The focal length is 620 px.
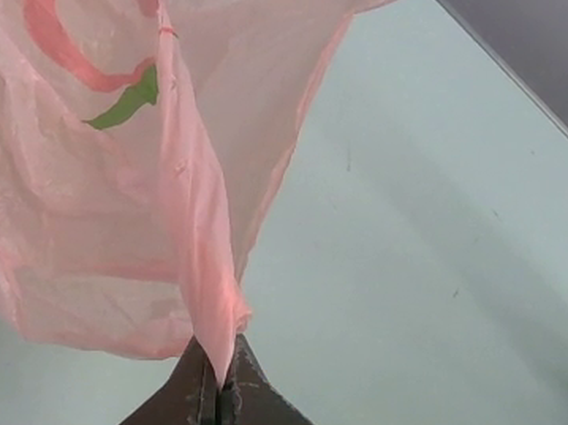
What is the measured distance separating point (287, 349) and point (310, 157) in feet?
0.537

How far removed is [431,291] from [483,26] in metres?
0.378

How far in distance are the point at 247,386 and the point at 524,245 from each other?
0.530 metres

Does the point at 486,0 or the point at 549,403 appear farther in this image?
the point at 486,0

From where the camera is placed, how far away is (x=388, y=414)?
447 millimetres

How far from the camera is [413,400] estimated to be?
46.2cm

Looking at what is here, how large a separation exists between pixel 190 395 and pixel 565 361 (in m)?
0.526

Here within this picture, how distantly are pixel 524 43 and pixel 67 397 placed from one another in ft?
2.053

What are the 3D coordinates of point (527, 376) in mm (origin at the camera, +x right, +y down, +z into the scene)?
(198, 134, 525)

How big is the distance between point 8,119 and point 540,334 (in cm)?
46.0

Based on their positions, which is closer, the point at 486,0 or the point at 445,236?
the point at 445,236

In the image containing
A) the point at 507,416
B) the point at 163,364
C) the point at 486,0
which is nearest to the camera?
the point at 163,364

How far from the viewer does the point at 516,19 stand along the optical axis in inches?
28.87

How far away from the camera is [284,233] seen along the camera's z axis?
1.548 feet

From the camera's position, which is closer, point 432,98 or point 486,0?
point 432,98

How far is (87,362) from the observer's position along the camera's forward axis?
0.364m

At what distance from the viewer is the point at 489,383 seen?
50.3 centimetres

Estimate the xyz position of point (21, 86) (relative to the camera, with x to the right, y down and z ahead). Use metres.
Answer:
(-0.123, -0.060, 0.290)

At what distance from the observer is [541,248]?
0.599 meters

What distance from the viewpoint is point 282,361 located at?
1.395ft

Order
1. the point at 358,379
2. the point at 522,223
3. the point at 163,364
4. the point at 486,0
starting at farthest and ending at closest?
the point at 486,0 → the point at 522,223 → the point at 358,379 → the point at 163,364

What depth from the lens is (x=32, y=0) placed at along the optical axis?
29.9 centimetres

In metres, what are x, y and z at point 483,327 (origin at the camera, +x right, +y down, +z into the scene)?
(0.161, 0.094, 0.524)
